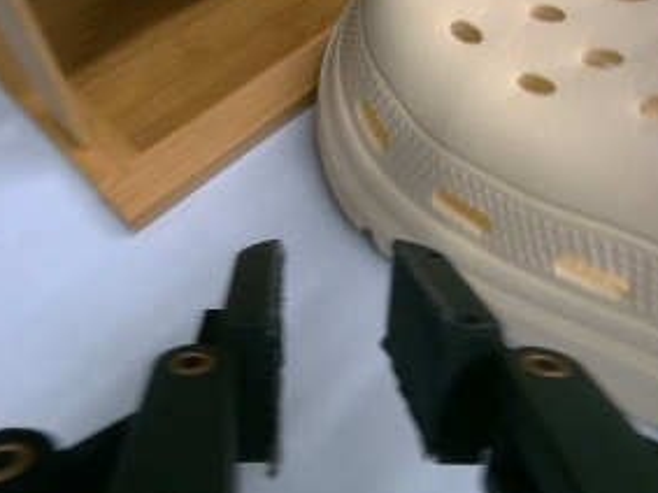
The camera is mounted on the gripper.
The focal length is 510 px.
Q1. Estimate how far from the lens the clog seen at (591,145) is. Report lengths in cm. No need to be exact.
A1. Its depth is about 12 centimeters.

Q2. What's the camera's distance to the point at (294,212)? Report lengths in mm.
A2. I'd estimate 183 millimeters.

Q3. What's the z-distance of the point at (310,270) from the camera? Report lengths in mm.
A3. Estimated at 173 millimeters.

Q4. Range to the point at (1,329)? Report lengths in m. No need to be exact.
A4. 0.15 meters, roughly.

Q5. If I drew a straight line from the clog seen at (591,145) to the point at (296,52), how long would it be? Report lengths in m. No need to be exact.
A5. Estimated: 0.13 meters.

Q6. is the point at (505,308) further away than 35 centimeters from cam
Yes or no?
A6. No.

